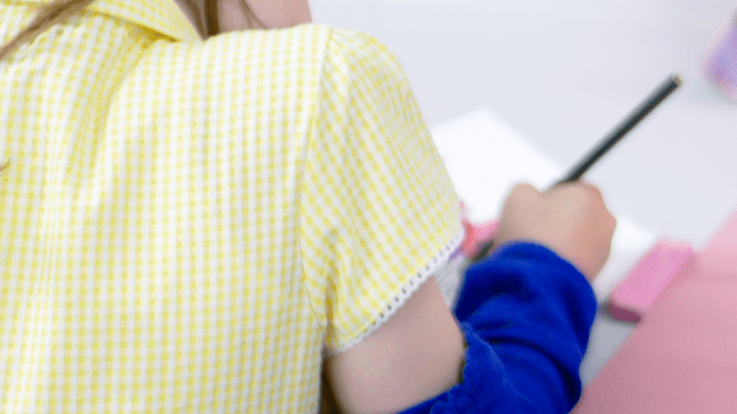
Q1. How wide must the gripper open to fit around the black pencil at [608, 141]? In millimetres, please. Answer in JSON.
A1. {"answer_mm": 7}

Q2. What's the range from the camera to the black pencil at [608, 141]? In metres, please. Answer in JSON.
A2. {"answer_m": 1.151}

